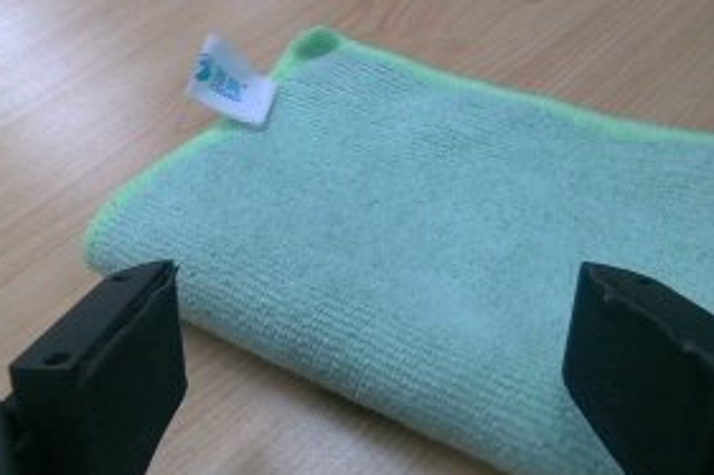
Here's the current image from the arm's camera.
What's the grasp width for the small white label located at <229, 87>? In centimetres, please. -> Roughly 2.6 cm
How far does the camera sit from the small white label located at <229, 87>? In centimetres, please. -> Roughly 17.5 cm
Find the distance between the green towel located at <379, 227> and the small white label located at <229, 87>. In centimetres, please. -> Roughly 6.8 cm
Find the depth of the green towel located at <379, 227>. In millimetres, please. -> Roughly 159 mm
